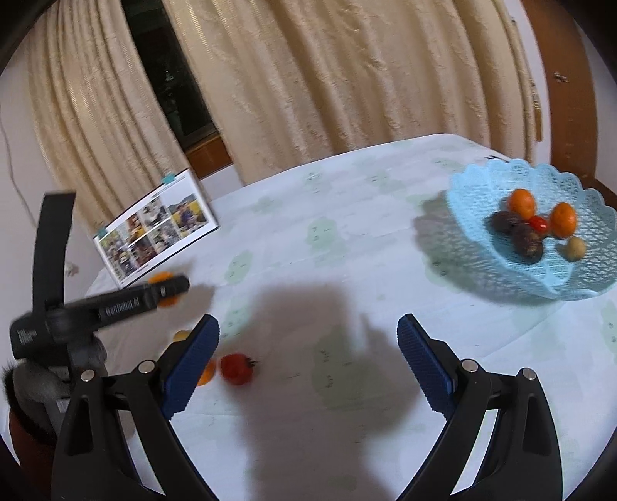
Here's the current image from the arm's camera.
Quick one: depth of the red tomato @ (236, 369)?
Options: 7.8 centimetres | 17.0 centimetres
Answer:
17.0 centimetres
The spot at (341, 205): less than 20 centimetres from camera?
Options: No | Yes
Answer:
No
Depth-wise, the spot at (279, 242) or the light blue basket @ (482, 193): which comes first?
Options: the light blue basket @ (482, 193) | the spot at (279, 242)
Answer:
the light blue basket @ (482, 193)
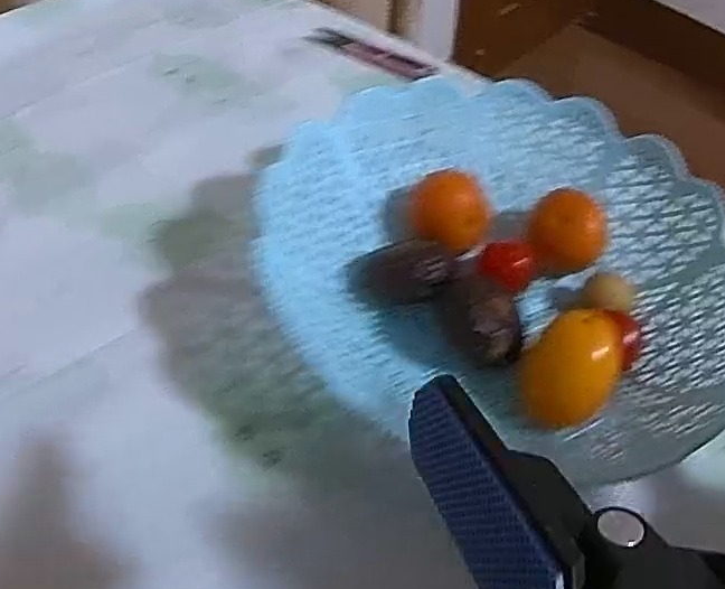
Quick one: depth of the spot at (486, 24)?
Options: 173.1 centimetres | 103.3 centimetres | 486.1 centimetres | 290.0 centimetres
Answer:
173.1 centimetres
The spot at (231, 562): less than 10 centimetres from camera?
Options: No | Yes
Answer:
No
Depth-wise, the spot at (683, 106) or the spot at (555, 380): which comes first?
Options: the spot at (555, 380) | the spot at (683, 106)
Answer:
the spot at (555, 380)
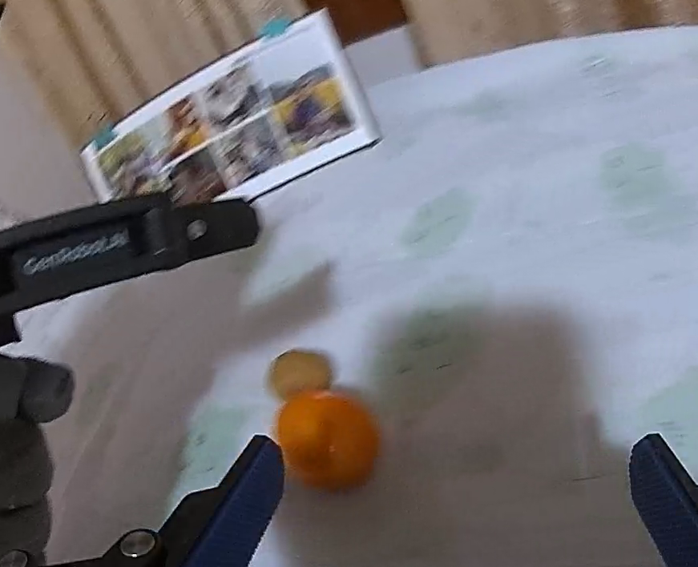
Quick one: depth of the orange @ (328, 439)?
Options: 16.5 centimetres | 9.3 centimetres
Answer:
16.5 centimetres
The spot at (357, 375): less than 40 centimetres from camera?
Options: Yes | No
Answer:
Yes
Depth-wise, the spot at (627, 295) or the spot at (175, 359): which comes first?
Options: the spot at (175, 359) | the spot at (627, 295)
Answer:
the spot at (627, 295)
